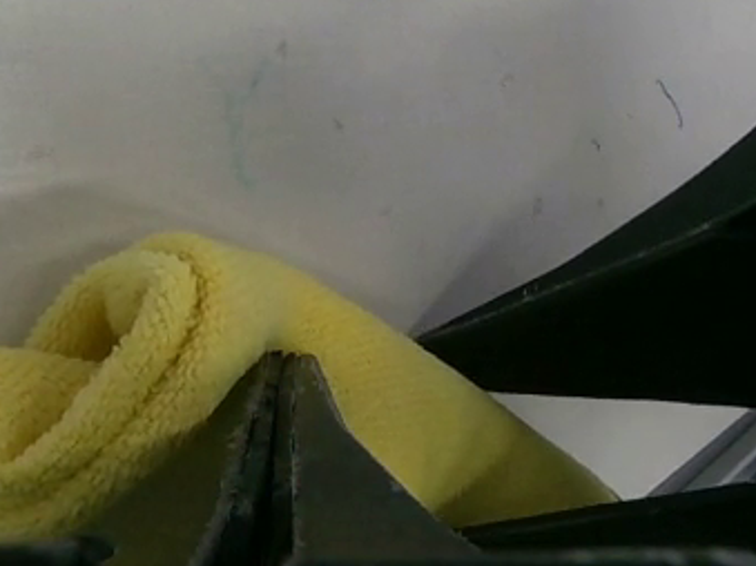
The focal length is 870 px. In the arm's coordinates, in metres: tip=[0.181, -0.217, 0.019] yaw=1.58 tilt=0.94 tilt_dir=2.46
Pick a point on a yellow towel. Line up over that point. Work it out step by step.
Yellow towel: at (54, 426)
Spot straight below the gripper: (231, 345)
Offset right in the image: about -0.048 m
Offset up in the image: about 0.006 m (as if seen from straight overhead; perspective puts the point's pixel below the landing spot)
Image right, in the arm's axes = (cos(yaw), sin(yaw)) = (cos(1.58), sin(1.58)) = (-0.009, 1.000)
Image up, in the arm's axes = (-sin(yaw), cos(yaw)) = (-1.000, -0.009)
Move = offset right * image right + offset up * image up = -0.048 * (-0.009, 1.000) + 0.006 * (-1.000, -0.009) = (-0.006, -0.048) m
Goal = tip + move = (0.181, -0.217) + (-0.006, -0.048) = (0.175, -0.265) m
Length of the move = sqrt((-0.006)^2 + (-0.048)^2) = 0.048 m
Lined up before moving (within 0.02 m)? 0.048 >= 0.02, so no
